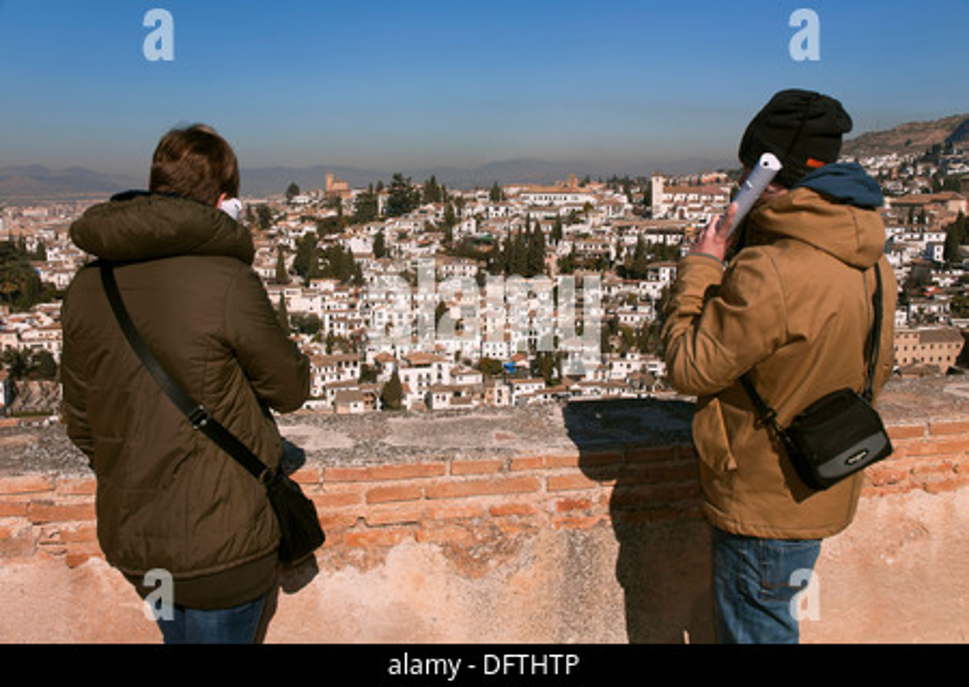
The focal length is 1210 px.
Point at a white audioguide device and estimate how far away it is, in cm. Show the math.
Pixel: (754, 186)
Edge pixels: (728, 235), (774, 156)
Span in pixels = √((774 - 728)² + (235 - 156)²) = 91 px
Physical span ≈ 17.9 cm
Depth = focal length × physical span / span in pixels = 1210 × 17.9 / 91 = 238.0 cm
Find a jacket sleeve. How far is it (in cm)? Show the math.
Pixel: (76, 395)
Edge pixels: (65, 302), (91, 464)
Span in pixels = √((91 - 65)² + (464 - 302)²) = 164 px
Physical span ≈ 31.5 cm
Depth = focal length × physical span / span in pixels = 1210 × 31.5 / 164 = 232.4 cm
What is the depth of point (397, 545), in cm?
296.0
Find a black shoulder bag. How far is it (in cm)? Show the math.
Pixel: (205, 423)
Edge pixels: (100, 263), (317, 548)
Span in pixels = √((317 - 100)² + (548 - 263)²) = 358 px
Physical span ≈ 71.2 cm
Depth = focal length × physical span / span in pixels = 1210 × 71.2 / 358 = 240.6 cm
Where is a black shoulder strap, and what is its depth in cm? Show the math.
Pixel: (177, 390)
Edge pixels: (100, 261), (261, 481)
Span in pixels = √((261 - 100)² + (481 - 261)²) = 273 px
Physical span ≈ 50.7 cm
Depth = focal length × physical span / span in pixels = 1210 × 50.7 / 273 = 224.7 cm
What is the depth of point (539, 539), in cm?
302.3
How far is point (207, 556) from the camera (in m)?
2.257
